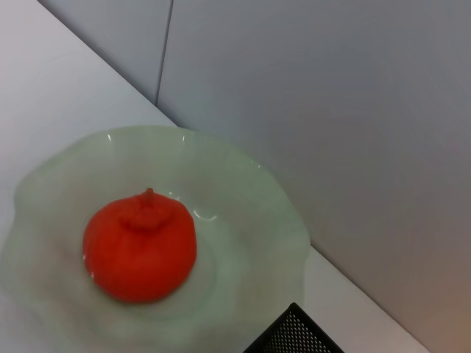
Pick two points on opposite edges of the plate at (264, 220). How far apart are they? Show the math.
Real size ≈ 21.9 cm
Opposite edges: (7, 239), (308, 239)
Size in pixels = 308 − 7 = 301 px
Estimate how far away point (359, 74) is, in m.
0.313
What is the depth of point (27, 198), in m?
0.319
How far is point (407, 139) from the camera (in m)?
0.310
